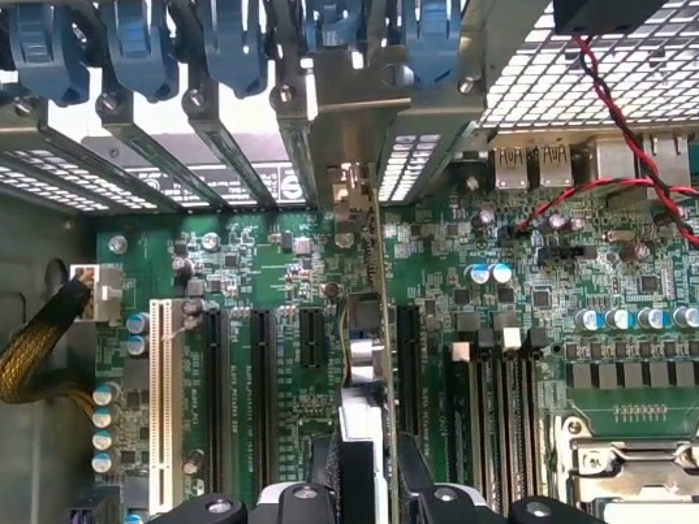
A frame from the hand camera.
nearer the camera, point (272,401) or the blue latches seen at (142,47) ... The blue latches seen at (142,47).
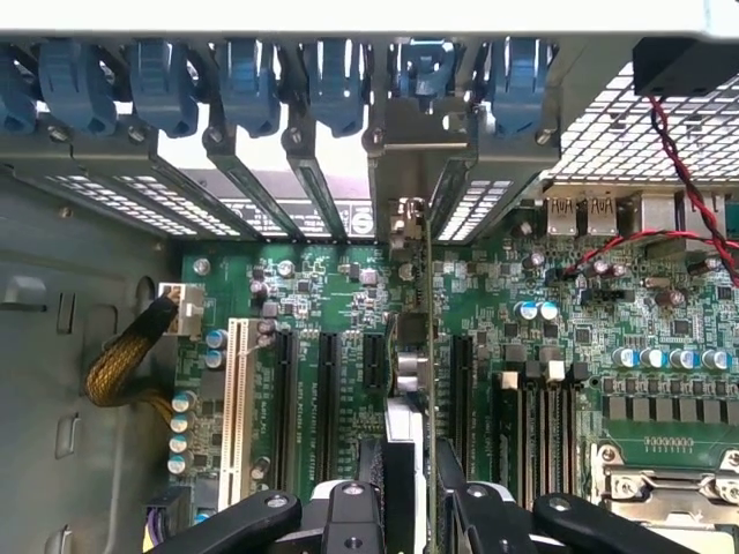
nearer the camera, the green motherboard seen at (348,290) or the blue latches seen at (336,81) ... The blue latches.
